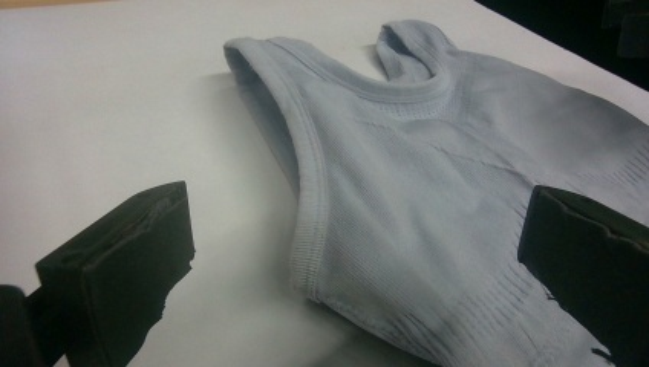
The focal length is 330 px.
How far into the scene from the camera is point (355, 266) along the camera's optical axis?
0.478ft

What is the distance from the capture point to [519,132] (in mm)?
255

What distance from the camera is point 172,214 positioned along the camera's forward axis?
0.076 metres

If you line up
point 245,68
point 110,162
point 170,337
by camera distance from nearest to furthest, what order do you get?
point 170,337 → point 110,162 → point 245,68

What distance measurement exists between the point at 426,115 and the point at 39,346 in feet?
0.811

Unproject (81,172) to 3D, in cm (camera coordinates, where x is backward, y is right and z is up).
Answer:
(-18.5, -13.6, 0.7)

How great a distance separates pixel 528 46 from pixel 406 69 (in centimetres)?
23.8

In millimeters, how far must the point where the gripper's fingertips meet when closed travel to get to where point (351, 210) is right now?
44

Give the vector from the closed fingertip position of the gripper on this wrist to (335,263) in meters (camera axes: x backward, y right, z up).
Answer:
(-0.033, -0.005, -0.028)

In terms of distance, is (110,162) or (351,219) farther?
(110,162)

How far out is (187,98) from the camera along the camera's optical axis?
0.241 metres

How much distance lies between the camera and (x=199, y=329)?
14.3cm

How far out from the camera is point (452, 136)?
0.237 metres

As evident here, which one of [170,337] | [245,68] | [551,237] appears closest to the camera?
[551,237]

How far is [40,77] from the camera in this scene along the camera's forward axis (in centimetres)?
23.0

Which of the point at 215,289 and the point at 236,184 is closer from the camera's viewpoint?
the point at 215,289

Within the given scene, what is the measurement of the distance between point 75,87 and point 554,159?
0.348 m

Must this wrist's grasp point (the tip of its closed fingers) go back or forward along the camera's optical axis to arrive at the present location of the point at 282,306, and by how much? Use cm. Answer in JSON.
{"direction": "forward", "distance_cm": 4.2}

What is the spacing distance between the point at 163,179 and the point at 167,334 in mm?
88

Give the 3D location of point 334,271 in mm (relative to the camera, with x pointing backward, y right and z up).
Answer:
(-147, 4, -39)

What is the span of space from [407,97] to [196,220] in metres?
0.171

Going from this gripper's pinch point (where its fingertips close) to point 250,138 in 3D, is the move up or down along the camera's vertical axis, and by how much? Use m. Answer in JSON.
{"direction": "up", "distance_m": 0.038}

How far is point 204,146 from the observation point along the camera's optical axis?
0.213 meters

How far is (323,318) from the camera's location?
156 mm

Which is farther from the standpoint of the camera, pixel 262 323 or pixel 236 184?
pixel 236 184

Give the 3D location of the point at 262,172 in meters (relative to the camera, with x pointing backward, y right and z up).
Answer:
(-0.208, -0.039, 0.008)

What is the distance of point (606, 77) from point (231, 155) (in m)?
0.456
